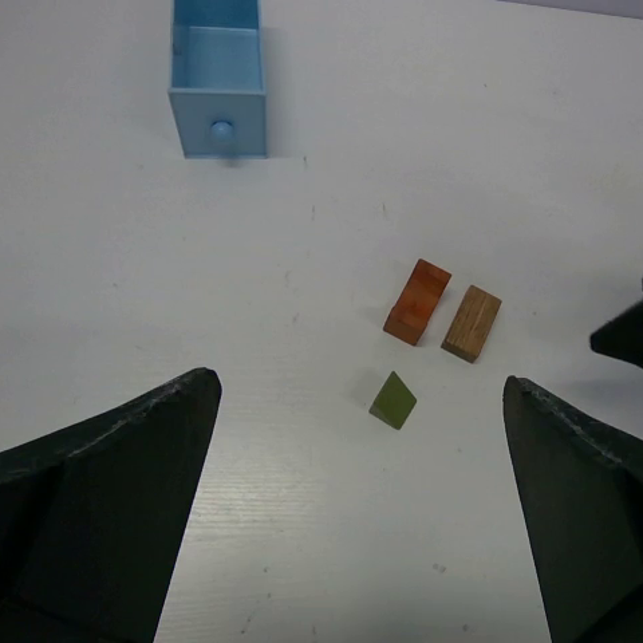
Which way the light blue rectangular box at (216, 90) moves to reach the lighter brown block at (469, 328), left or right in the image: right.
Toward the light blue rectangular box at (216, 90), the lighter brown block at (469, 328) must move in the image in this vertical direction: up.
